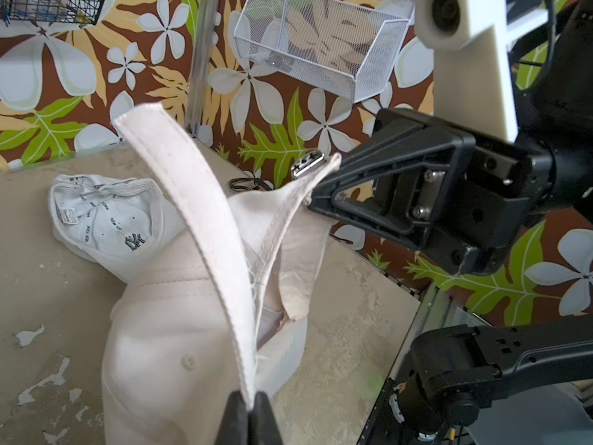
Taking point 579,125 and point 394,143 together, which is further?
point 579,125

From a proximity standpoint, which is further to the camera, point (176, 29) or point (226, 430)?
point (176, 29)

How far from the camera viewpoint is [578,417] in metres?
0.604

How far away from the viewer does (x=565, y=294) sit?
24.46 inches

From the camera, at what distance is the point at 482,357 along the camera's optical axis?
394 mm

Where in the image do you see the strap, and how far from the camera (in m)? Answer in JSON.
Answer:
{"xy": [196, 214], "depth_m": 0.080}

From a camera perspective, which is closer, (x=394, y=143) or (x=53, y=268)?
(x=394, y=143)

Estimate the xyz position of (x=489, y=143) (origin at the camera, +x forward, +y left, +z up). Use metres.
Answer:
(0.194, -0.102, 0.040)

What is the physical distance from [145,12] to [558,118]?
2.432 ft

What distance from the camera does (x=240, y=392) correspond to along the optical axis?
0.089 m

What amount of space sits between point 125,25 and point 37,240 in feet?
1.472

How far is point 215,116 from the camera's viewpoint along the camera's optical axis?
0.907 m

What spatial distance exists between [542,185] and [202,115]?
35.15 inches

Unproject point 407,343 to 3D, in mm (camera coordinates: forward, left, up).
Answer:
(593, -184, -195)

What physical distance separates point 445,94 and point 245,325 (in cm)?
18.8

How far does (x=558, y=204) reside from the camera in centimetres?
24.3

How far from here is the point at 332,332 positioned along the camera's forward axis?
547 millimetres

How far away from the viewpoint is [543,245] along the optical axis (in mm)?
612
